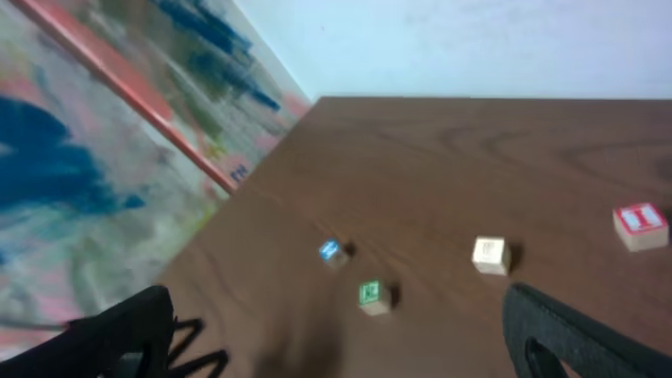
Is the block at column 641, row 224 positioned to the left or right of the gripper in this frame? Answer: Right.
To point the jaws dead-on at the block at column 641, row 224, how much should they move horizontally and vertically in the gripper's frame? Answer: 11.0 in right; 3.4 in down.
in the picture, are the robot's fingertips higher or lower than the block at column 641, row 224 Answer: Lower.
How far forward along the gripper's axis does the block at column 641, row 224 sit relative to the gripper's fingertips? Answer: 7.7 in.
